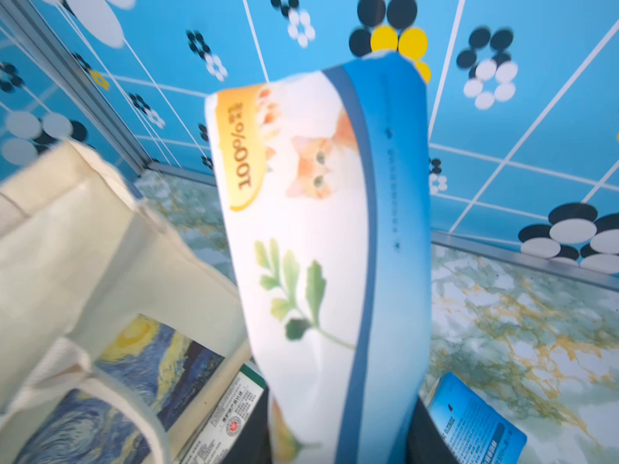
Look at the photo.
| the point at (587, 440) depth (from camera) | 296 mm |
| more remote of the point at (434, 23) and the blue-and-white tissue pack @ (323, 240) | the point at (434, 23) |
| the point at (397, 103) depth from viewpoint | 60 mm |
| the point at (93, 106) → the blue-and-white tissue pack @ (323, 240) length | 775 mm |
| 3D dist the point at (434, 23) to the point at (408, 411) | 349 mm |
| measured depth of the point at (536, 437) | 306 mm |
